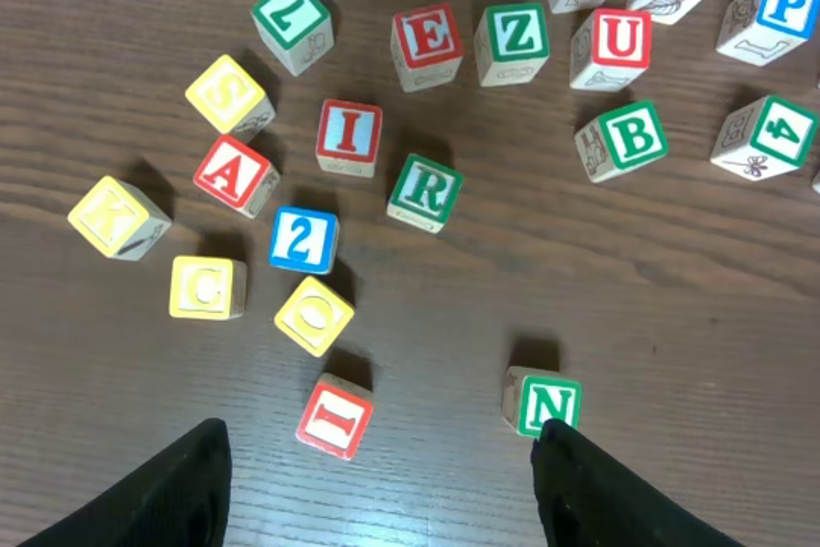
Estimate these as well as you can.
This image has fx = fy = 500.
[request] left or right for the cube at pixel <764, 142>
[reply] right
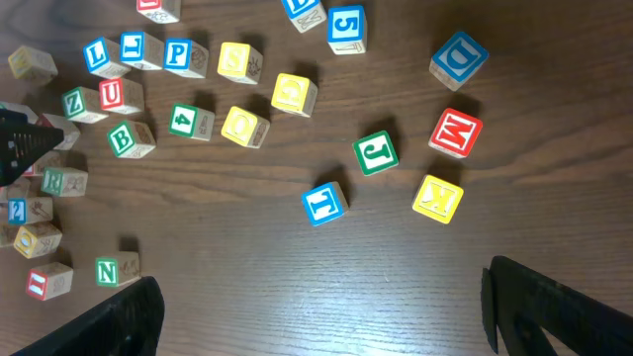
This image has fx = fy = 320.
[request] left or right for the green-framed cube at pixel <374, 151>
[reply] right
